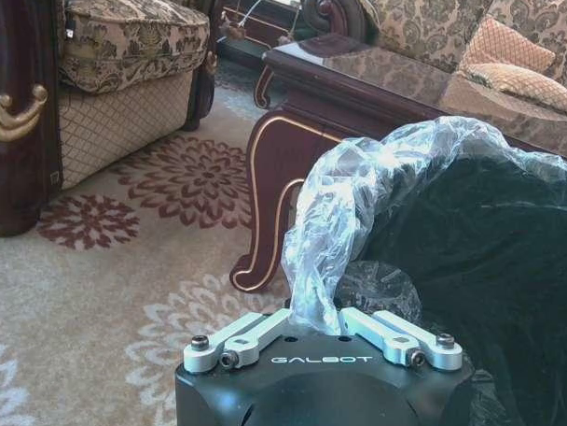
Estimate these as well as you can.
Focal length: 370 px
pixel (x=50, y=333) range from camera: 24.7 inches
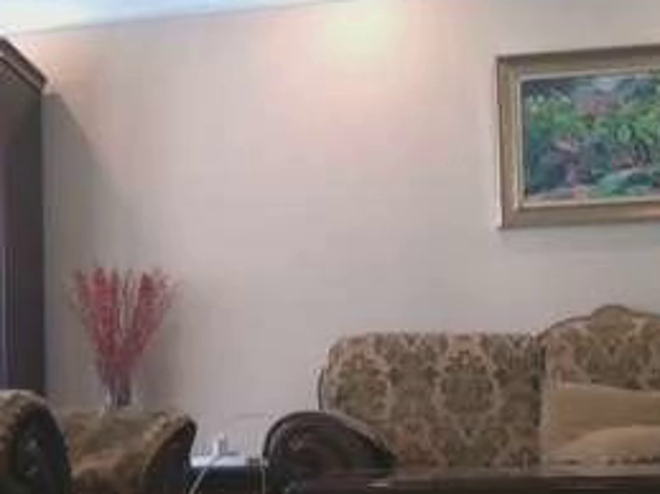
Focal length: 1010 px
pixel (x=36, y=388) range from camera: 146.7 inches
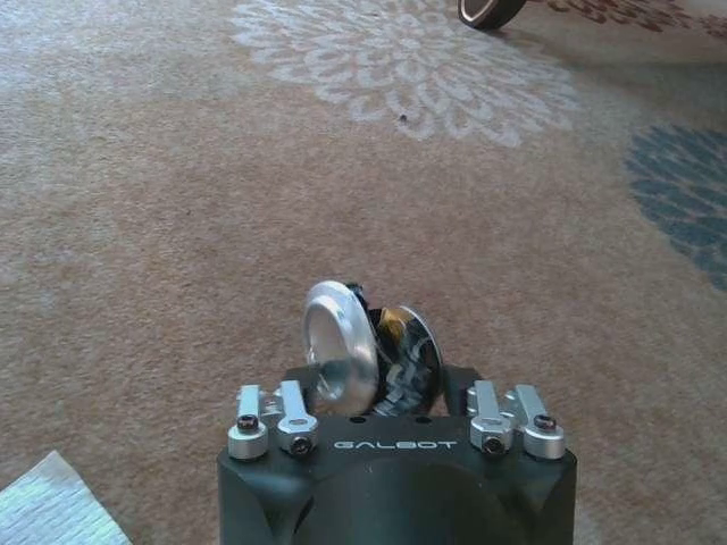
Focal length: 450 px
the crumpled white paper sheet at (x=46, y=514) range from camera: 6.9 inches
